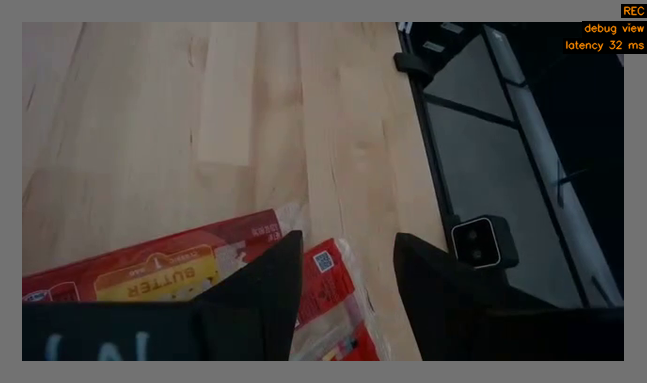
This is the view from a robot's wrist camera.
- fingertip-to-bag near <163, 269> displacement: Left: 0.104 m / down: 0.045 m / forward: 0.053 m
